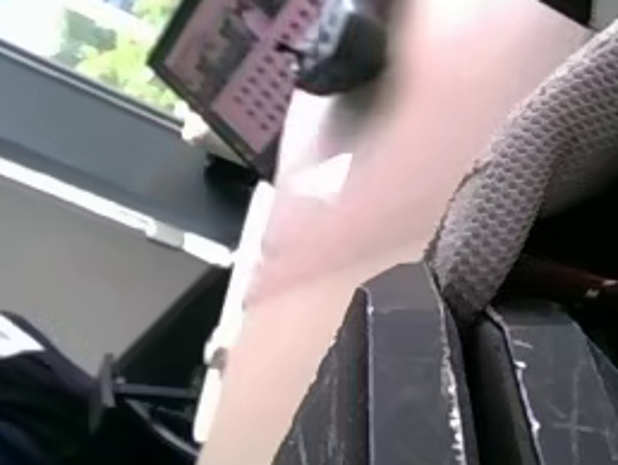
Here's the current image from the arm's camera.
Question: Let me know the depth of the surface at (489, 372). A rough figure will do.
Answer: Close to 8cm.

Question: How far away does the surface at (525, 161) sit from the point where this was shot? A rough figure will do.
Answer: Around 9cm.

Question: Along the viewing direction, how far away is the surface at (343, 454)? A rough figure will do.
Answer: Estimated at 7cm.

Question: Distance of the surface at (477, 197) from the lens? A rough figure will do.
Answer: The camera is 9cm from the surface at (477, 197).

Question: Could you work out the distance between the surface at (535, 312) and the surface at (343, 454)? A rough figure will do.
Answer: Best guess: 3cm.

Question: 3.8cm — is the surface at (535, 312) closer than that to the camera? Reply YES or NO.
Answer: NO

